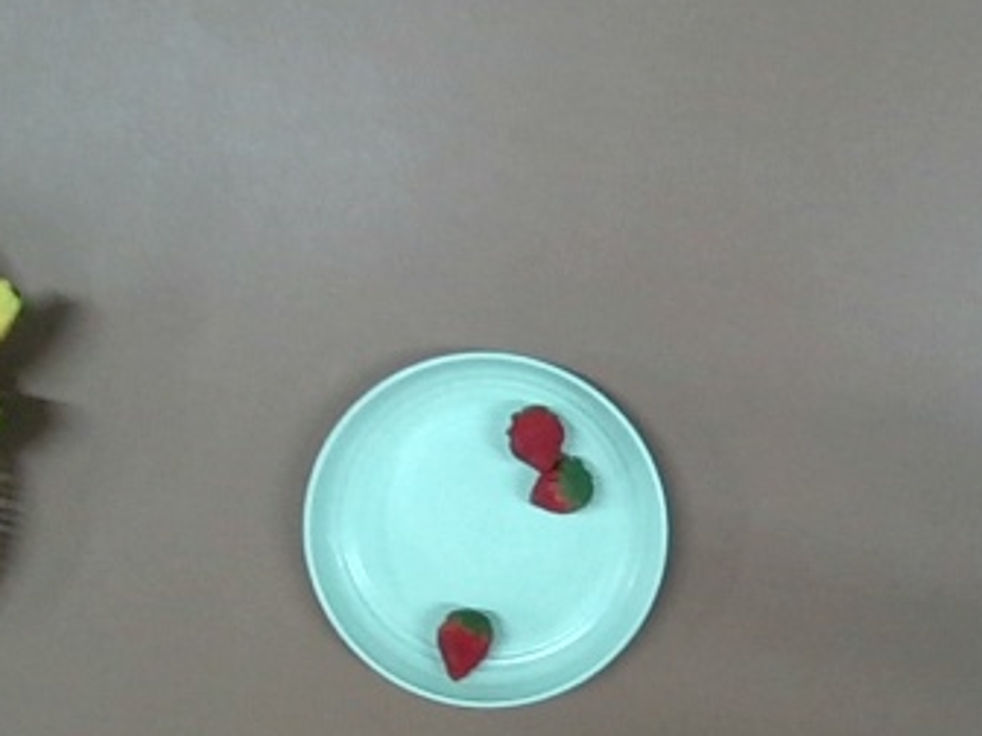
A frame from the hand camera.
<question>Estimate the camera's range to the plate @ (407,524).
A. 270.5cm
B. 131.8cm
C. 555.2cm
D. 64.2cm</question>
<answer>D</answer>
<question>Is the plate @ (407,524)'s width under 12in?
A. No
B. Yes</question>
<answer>B</answer>
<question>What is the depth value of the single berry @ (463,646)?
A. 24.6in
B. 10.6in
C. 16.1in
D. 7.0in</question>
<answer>A</answer>
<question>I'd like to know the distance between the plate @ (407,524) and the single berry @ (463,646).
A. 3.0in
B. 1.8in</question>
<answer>A</answer>
